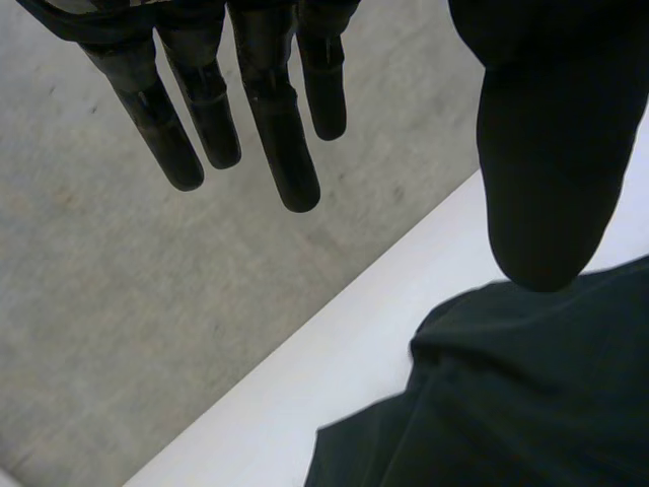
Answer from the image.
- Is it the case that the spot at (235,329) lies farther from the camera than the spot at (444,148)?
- No.
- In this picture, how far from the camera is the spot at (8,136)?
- 57.7 centimetres.
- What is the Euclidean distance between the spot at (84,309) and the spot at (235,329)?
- 23.7 centimetres.
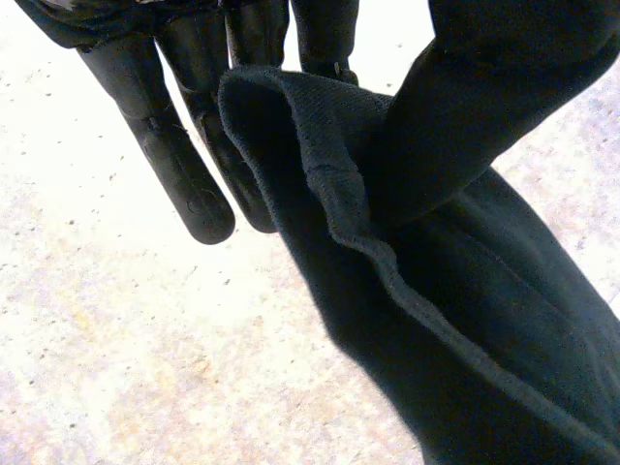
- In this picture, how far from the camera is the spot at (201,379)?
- 60.3 centimetres.
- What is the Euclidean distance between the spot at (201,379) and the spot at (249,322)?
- 11.6 centimetres.
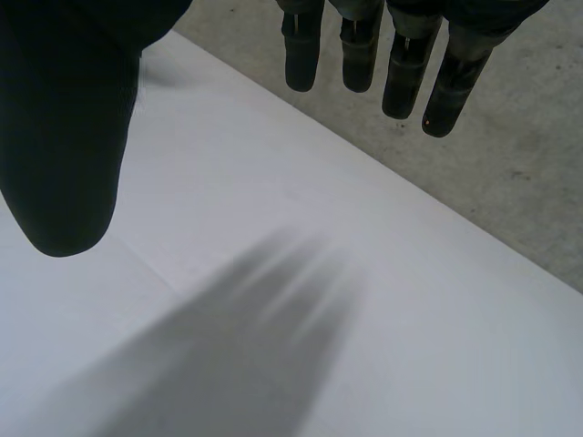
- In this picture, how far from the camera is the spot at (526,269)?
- 59.2 centimetres.
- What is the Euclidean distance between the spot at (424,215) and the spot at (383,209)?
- 8.7 centimetres.
